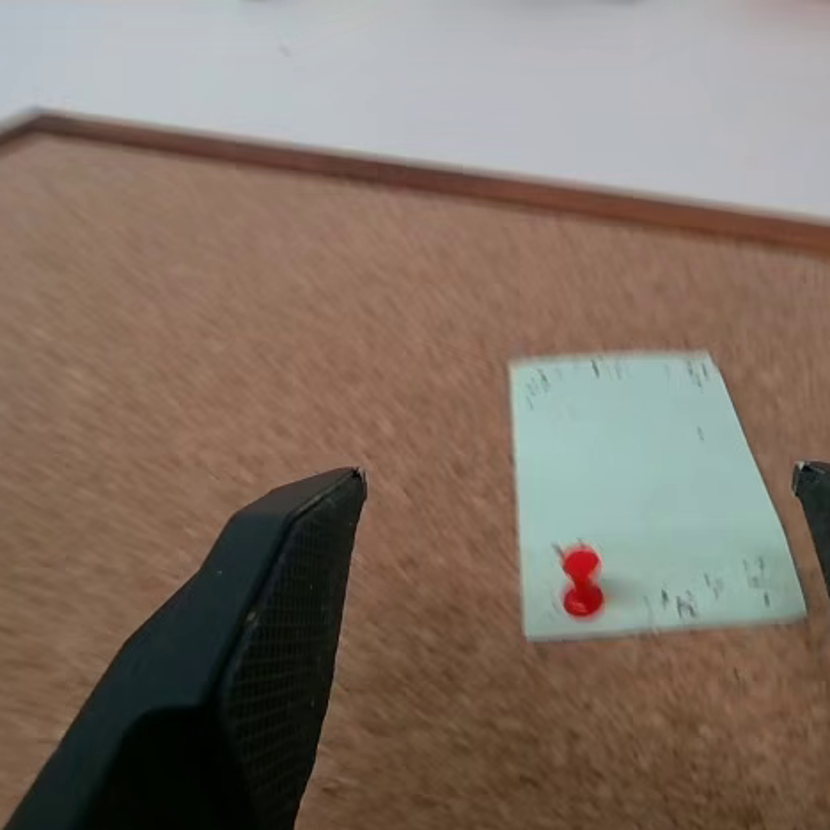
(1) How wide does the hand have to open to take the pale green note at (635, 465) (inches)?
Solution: Roughly 2.0 in.
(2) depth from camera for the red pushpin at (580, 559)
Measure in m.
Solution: About 0.121 m.
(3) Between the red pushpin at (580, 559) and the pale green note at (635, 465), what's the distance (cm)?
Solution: Around 3.5 cm.
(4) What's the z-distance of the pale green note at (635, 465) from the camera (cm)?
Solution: Estimated at 14.9 cm.
